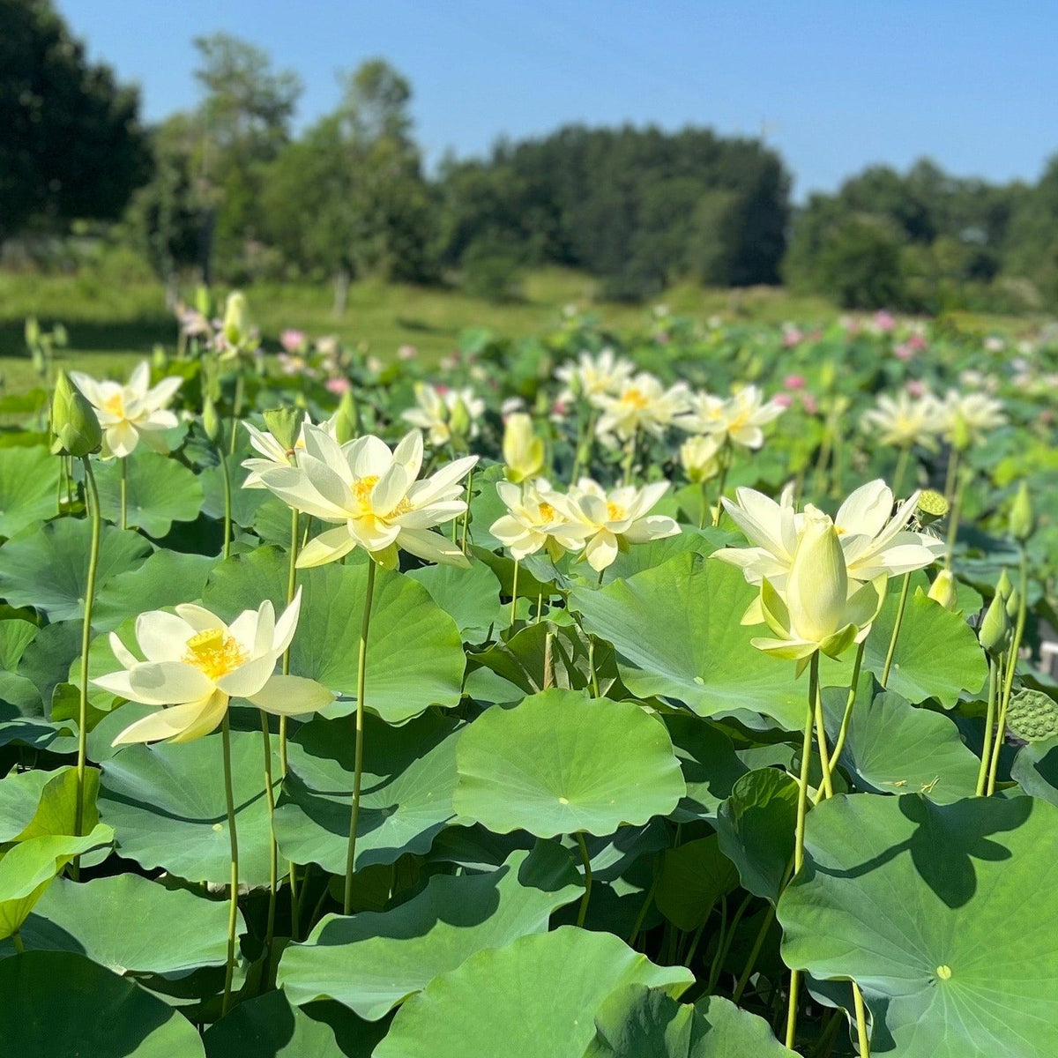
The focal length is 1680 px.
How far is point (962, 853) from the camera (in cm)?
157.1
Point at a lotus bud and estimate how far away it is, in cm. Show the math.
Position in the image: (818, 582)
Edge pixels: (815, 641), (822, 517)
Apparent size = √((822 - 815)² + (641 - 517)²) = 124 px
Real size ≈ 11.1 cm
Distance = focal length × real size / apparent size = 1680 × 11.1 / 124 = 150.4 cm
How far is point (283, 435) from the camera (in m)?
1.897
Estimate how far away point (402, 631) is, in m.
1.857
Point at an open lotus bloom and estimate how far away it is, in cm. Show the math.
Position in the image: (208, 670)
Edge pixels: (96, 684), (329, 691)
Apparent size = √((329 - 96)² + (691 - 684)²) = 233 px
Real size ≈ 20.6 cm
Distance = focal length × real size / apparent size = 1680 × 20.6 / 233 = 148.5 cm
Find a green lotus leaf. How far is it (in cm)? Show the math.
Position in the image: (428, 932)
Edge pixels: (286, 991), (575, 871)
Apparent size = √((575 - 286)² + (991 - 871)²) = 313 px
Real size ≈ 28.3 cm
Distance = focal length × real size / apparent size = 1680 × 28.3 / 313 = 151.9 cm
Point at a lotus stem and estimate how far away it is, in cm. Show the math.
Position in the image: (85, 644)
Edge pixels: (76, 875), (89, 459)
Apparent size = √((89 - 76)² + (875 - 459)²) = 416 px
Real size ≈ 42.5 cm
Distance = focal length × real size / apparent size = 1680 × 42.5 / 416 = 171.6 cm
